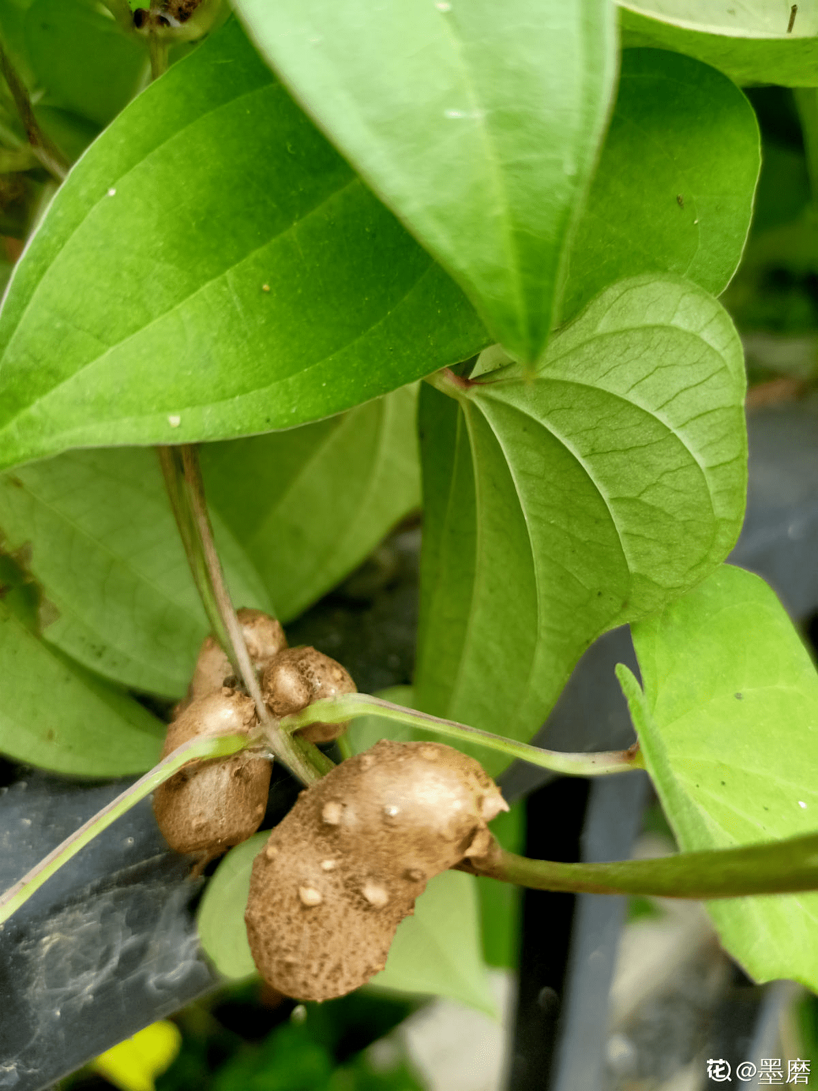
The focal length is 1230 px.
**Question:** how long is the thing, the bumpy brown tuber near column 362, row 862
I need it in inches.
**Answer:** roughly 1.1 inches

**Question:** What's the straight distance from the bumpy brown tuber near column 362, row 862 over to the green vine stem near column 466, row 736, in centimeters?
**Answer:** roughly 1.5 centimeters

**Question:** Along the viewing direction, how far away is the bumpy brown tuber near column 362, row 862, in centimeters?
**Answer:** roughly 11.3 centimeters

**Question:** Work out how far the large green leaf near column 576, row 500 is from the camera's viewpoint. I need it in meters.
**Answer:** roughly 0.129 meters

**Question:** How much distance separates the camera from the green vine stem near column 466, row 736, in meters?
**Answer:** roughly 0.116 meters

